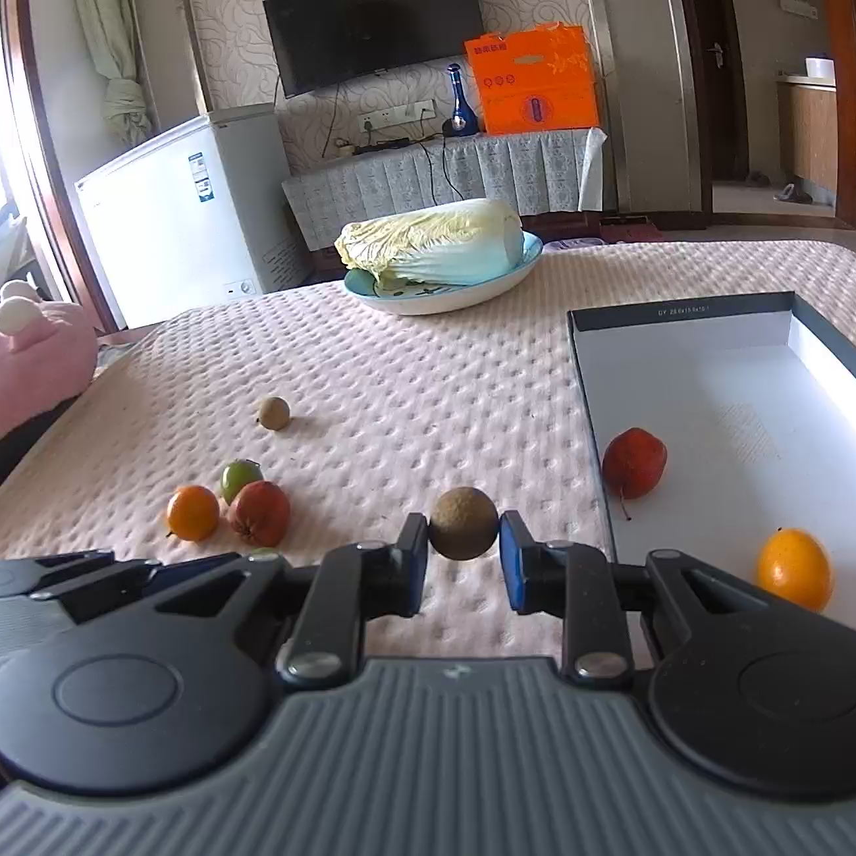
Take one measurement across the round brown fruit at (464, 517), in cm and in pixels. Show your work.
Real span ≈ 2.3 cm
Opposite edges: (459, 561), (469, 486)
Apparent span = sqrt((469 - 459)^2 + (561 - 486)^2) = 76 px
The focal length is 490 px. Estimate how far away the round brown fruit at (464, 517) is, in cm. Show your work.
Distance = focal length * real span / apparent span = 490 * 2.3 / 76 = 14.8 cm
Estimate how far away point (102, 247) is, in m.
1.669
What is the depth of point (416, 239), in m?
0.447
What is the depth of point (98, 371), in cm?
52.4
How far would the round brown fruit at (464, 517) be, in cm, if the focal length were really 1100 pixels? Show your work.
Distance = focal length * real span / apparent span = 1100 * 2.3 / 76 = 33.3 cm
